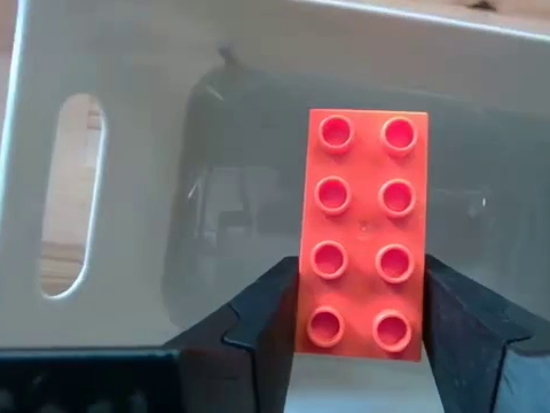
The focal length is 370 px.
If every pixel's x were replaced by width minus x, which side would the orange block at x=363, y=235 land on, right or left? Left
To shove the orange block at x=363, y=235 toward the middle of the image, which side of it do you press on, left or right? Right
